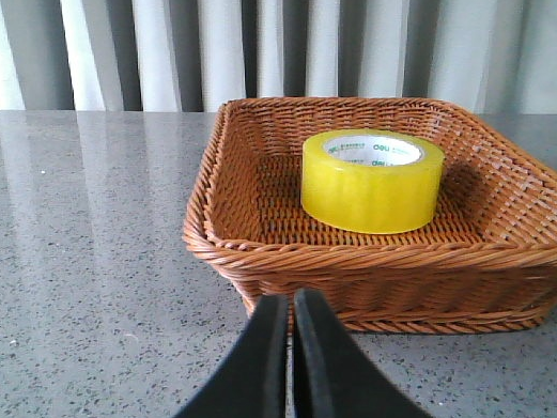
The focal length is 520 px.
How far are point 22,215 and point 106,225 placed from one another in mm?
75

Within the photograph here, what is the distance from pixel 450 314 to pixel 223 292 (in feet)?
0.461

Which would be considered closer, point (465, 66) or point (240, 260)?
point (240, 260)

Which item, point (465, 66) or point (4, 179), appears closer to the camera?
point (4, 179)

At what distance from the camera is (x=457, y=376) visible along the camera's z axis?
10.73 inches

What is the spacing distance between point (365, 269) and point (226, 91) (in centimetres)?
54.8

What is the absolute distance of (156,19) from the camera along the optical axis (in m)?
0.705

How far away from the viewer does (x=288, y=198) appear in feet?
1.486

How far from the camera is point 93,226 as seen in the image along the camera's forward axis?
0.429 meters

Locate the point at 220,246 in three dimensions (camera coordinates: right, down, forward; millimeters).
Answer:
(-28, 18, 258)

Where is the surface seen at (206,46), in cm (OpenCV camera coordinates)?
(-10.0, -22.8, 73.6)

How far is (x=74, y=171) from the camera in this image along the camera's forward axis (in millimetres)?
537

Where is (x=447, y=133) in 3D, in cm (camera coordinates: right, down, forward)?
(16.6, -7.5, 50.9)

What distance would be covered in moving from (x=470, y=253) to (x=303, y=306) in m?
0.175

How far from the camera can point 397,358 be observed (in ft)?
0.938

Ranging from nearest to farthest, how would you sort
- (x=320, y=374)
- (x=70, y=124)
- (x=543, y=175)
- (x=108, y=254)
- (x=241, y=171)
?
1. (x=320, y=374)
2. (x=543, y=175)
3. (x=108, y=254)
4. (x=241, y=171)
5. (x=70, y=124)

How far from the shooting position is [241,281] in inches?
10.50

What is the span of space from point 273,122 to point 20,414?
0.362m

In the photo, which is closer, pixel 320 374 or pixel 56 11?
pixel 320 374

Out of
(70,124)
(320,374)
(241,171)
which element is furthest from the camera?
(70,124)

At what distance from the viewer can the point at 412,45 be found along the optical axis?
0.740m

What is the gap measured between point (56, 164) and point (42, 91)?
25.9 cm

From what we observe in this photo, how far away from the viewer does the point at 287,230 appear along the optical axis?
0.403 meters
